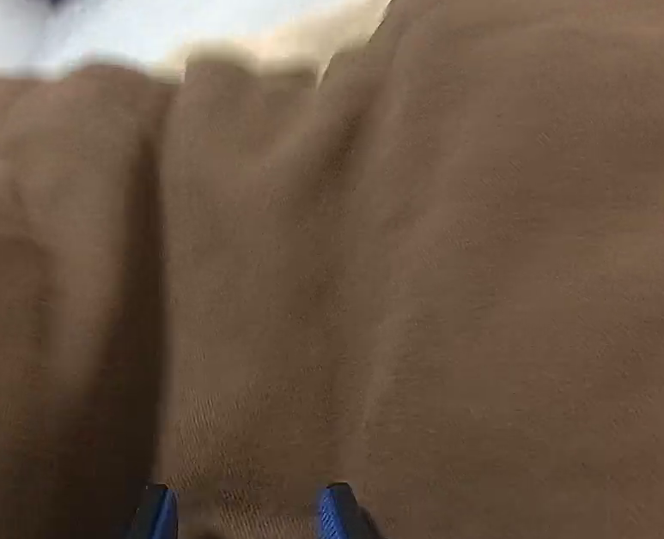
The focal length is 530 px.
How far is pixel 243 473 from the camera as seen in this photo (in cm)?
12.2

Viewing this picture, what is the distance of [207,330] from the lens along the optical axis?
14.2 cm

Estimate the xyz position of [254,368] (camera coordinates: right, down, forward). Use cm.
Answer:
(-2.0, 2.6, 13.6)

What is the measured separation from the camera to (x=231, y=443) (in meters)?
0.126

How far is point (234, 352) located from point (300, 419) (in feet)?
0.085

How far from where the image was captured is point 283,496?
118mm

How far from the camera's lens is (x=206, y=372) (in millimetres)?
136

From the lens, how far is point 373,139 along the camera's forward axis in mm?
159

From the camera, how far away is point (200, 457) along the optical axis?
0.125 metres

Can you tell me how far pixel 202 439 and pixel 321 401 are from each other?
1.27 inches

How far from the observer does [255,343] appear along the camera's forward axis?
13.9 centimetres

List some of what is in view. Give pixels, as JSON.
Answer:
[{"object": "large brown garment", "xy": [506, 243]}]

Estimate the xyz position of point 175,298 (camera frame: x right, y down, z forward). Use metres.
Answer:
(-0.045, 0.008, 0.147)
